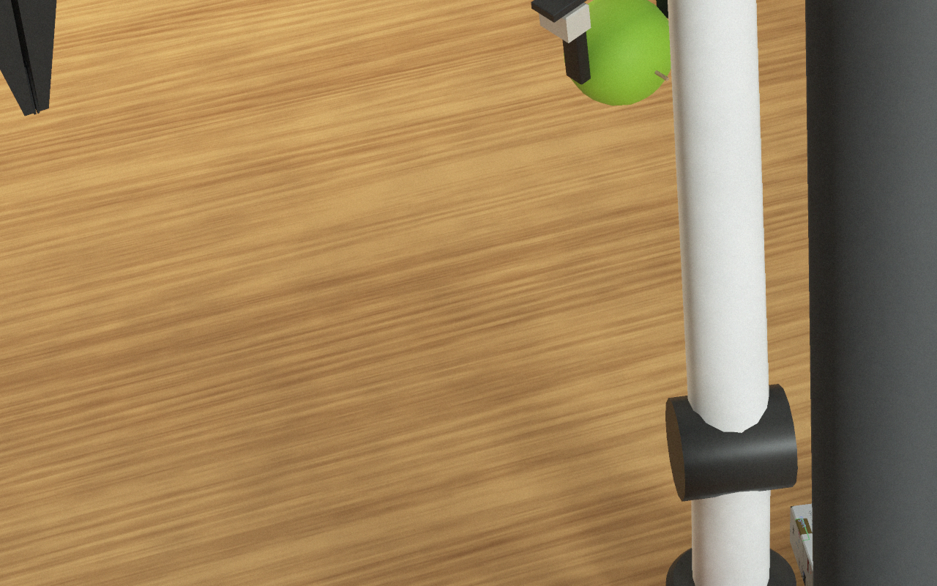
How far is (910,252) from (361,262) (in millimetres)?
809

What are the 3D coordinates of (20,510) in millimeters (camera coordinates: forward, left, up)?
(1367, 278, -134)

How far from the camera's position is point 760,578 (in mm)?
1203

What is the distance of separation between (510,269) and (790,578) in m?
0.40

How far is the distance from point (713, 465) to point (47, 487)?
0.46 meters

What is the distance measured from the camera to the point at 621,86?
136.6 centimetres

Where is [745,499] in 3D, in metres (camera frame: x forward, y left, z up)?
(1.164, -0.146, -0.109)

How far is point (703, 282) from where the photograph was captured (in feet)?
3.63

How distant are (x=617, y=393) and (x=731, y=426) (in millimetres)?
284

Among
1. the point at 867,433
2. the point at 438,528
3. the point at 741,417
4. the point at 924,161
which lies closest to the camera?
the point at 924,161

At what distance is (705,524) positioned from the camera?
1.18 m

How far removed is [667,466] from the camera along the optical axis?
1.36 metres

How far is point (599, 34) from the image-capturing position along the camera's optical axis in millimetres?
1357

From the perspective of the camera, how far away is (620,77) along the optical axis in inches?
53.59

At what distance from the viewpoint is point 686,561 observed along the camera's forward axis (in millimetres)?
1235

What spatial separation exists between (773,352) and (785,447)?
0.31 metres

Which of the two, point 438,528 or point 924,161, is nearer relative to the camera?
point 924,161

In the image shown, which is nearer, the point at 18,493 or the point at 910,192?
the point at 910,192

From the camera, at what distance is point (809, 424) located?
1381 mm

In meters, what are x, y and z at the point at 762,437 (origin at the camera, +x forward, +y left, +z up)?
(1.141, -0.152, -0.075)

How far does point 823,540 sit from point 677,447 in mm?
269

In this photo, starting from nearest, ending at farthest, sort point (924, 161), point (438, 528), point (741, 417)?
point (924, 161), point (741, 417), point (438, 528)
